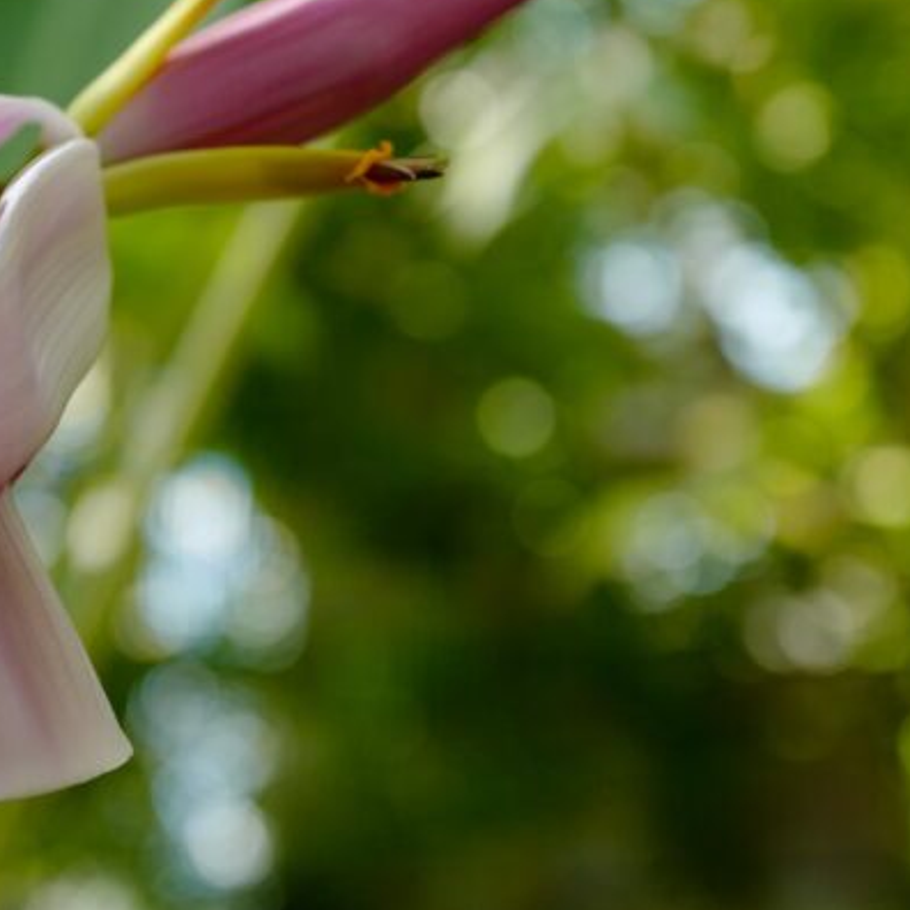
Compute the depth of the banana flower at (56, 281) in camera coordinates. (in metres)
Approximately 0.598 metres.
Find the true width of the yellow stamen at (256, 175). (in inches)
Best guess: 0.5 inches.
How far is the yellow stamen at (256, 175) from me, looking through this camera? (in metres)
0.679 metres or so.
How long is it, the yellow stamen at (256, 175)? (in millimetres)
Around 81 millimetres, longest side.
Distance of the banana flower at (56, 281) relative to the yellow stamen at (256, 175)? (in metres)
roughly 0.095 metres
